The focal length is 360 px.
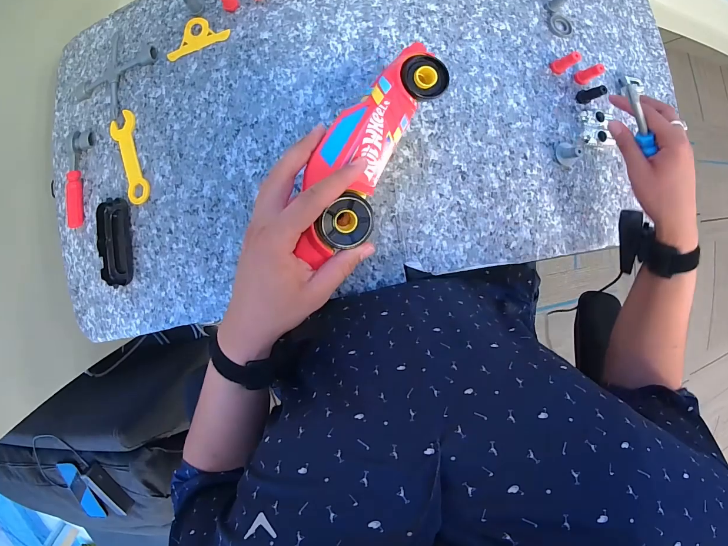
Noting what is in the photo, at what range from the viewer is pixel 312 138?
296 mm

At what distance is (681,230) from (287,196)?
36.9 cm

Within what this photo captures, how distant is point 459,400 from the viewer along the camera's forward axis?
230mm

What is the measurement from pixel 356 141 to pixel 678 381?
0.44m

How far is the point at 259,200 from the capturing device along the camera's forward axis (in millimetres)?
292

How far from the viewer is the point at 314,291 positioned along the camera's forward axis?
29.4 cm

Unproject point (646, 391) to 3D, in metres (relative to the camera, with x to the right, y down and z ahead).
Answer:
(0.309, 0.130, 0.294)

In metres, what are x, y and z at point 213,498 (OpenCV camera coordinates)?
(-0.156, 0.214, 0.281)

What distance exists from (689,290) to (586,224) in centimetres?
17.9

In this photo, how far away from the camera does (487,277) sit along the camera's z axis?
0.48 m

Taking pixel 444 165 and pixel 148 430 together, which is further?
pixel 148 430

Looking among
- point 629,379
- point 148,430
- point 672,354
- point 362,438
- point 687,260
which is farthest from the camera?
point 148,430

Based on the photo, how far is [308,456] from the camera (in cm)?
21.4

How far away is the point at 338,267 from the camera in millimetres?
303

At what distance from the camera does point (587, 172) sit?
1.327ft

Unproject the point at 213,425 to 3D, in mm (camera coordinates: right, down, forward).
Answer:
(-164, 156, 335)

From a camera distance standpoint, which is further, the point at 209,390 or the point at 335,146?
the point at 209,390

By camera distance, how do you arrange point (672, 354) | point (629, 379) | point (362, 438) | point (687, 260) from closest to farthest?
point (362, 438)
point (687, 260)
point (672, 354)
point (629, 379)

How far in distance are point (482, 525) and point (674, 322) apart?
0.31 m

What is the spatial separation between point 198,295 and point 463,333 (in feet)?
1.05

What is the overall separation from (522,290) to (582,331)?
0.11 meters

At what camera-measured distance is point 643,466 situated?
0.15m

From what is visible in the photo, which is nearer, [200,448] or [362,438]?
[362,438]
